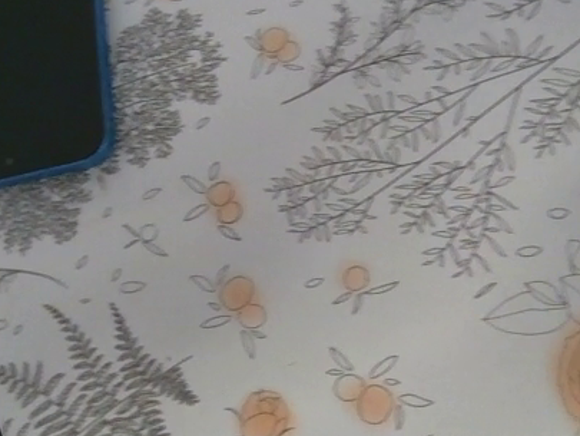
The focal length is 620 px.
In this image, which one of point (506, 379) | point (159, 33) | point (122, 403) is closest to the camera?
point (506, 379)

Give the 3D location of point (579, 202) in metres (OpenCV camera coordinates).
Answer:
(0.093, -0.005, 0.201)

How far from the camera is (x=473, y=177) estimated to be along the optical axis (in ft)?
0.688

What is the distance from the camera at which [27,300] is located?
0.240m

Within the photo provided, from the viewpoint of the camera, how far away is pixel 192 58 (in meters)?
0.241

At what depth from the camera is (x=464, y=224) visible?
20.8 centimetres

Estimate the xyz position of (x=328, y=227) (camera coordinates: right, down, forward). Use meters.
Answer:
(0.013, 0.003, 0.218)

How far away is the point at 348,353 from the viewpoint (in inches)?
8.23

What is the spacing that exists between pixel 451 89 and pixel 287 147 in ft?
0.200

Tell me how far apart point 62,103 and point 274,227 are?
0.098 metres

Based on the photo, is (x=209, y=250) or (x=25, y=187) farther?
(x=25, y=187)

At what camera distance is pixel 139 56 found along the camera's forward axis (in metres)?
0.246

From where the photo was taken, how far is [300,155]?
0.737 ft

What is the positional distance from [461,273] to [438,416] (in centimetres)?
4.7

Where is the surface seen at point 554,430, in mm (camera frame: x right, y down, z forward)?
(82, 66, 191)

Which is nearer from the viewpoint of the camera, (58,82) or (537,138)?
(537,138)

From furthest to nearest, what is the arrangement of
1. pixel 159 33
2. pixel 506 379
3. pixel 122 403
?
1. pixel 159 33
2. pixel 122 403
3. pixel 506 379

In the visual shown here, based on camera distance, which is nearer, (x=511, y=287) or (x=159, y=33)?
(x=511, y=287)

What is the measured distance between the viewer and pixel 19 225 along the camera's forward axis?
24.6cm

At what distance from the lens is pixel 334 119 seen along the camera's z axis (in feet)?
0.735

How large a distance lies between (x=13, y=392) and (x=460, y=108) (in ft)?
0.644

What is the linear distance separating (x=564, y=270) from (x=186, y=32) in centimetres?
16.2

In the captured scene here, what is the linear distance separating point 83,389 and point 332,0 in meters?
0.172
